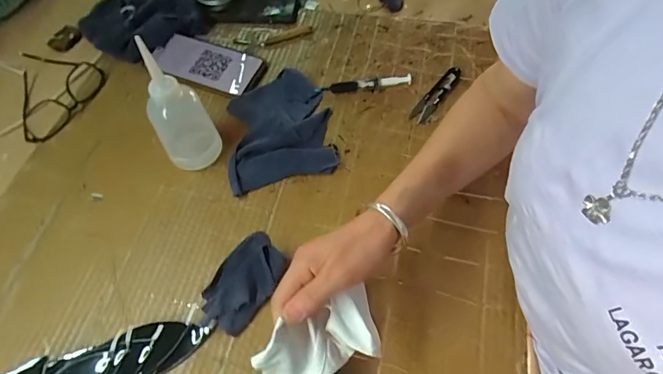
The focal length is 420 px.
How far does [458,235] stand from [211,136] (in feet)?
1.00

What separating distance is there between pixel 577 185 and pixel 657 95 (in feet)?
0.22

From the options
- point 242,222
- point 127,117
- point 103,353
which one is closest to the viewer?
point 103,353

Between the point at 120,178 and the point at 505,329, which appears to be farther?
the point at 120,178

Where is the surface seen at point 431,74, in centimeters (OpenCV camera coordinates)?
(13.7, -15.4, 58.2)

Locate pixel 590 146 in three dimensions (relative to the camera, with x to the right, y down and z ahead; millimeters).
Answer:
(147, -23, 242)

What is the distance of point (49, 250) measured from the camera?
1.542 ft

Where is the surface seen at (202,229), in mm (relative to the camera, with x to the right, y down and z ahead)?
(-145, 47, 477)

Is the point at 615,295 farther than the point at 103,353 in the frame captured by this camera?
No

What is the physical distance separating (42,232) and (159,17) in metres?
0.33

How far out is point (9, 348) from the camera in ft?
1.38

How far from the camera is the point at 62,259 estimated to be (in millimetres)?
467

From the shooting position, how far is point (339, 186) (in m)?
0.50

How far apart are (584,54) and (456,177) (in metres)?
0.18

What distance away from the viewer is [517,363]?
1.315 ft

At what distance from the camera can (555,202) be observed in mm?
271

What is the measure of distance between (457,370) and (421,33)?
45.7 cm

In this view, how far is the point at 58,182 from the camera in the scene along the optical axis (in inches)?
19.99

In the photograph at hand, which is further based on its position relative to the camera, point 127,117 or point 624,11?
point 127,117

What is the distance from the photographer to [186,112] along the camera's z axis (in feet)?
1.53

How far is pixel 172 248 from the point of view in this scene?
1.537 ft

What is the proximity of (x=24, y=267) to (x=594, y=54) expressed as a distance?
0.56m

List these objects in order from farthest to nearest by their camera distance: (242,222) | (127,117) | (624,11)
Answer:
(127,117), (242,222), (624,11)
